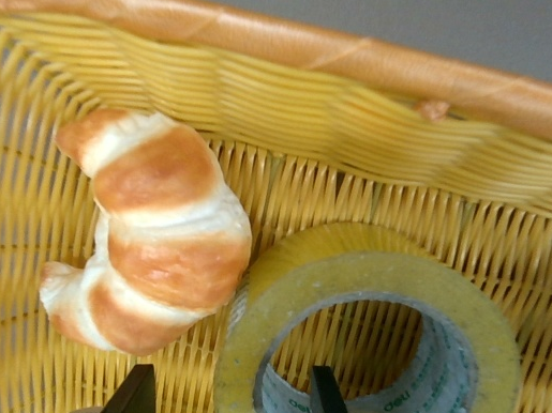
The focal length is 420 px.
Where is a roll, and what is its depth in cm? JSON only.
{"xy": [460, 383], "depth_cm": 16.3}
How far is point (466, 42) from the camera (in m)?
0.171
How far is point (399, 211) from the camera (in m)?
0.187
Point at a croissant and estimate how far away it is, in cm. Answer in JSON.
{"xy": [169, 261], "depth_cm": 14.3}
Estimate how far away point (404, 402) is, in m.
0.193
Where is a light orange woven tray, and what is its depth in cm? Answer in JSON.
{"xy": [310, 113], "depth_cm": 14.4}
